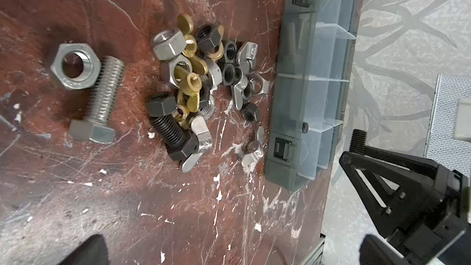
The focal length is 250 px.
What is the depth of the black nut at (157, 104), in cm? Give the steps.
Actual size ≈ 2.1 cm
Opposite edges: (146, 107), (176, 101)
Size in the image = √((176 − 146)² + (107 − 101)²) = 31 px
Depth = focal length × actual size ÷ size in the image = 250 × 2.1 ÷ 31 = 16.9 cm
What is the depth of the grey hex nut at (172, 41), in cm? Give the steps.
Actual size ≈ 2.4 cm
Opposite edges: (154, 53), (183, 34)
Size in the image = √((183 − 154)² + (53 − 34)²) = 35 px
Depth = focal length × actual size ÷ size in the image = 250 × 2.4 ÷ 35 = 17.1 cm
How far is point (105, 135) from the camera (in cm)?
14.8
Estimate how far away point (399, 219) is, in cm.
22.9
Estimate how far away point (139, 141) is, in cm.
19.4
